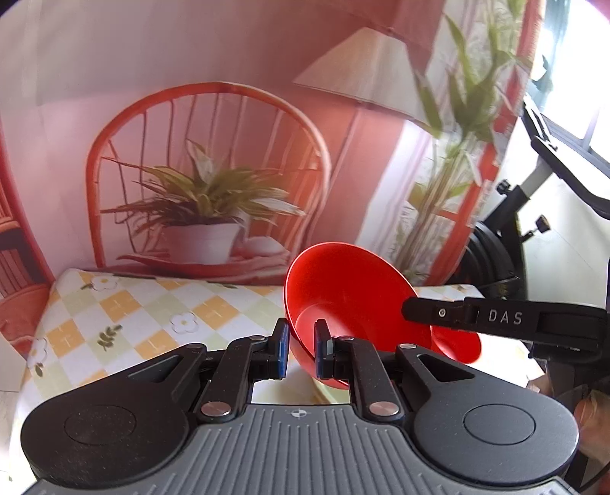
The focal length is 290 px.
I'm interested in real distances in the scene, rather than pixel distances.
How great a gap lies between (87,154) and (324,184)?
0.40 meters

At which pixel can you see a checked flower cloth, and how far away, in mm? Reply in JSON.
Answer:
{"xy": [134, 316], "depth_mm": 388}

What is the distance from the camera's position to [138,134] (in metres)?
0.32

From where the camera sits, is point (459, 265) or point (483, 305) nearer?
point (483, 305)

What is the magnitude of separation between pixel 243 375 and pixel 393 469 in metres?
0.05

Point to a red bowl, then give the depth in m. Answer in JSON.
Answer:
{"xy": [351, 297], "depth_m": 0.227}

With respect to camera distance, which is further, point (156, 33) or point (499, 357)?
point (499, 357)

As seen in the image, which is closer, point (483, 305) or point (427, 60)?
point (483, 305)

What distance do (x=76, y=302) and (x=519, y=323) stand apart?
1.796 feet

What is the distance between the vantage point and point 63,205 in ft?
1.10

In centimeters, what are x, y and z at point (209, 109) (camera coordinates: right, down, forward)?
(-12.1, -20.1, 33.6)

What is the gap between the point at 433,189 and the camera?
602 millimetres

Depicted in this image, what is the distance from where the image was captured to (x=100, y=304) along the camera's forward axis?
38.3 centimetres

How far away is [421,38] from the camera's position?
0.34 metres

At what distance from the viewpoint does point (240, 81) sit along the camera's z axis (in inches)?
12.72

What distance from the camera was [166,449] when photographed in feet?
0.14

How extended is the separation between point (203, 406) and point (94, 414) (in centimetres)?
2.9

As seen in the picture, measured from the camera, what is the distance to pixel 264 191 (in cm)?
48.0

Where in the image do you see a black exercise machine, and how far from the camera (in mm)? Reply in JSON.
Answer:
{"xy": [532, 188], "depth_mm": 620}

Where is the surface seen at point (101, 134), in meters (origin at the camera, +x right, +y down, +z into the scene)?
(-0.268, -0.168, 0.292)
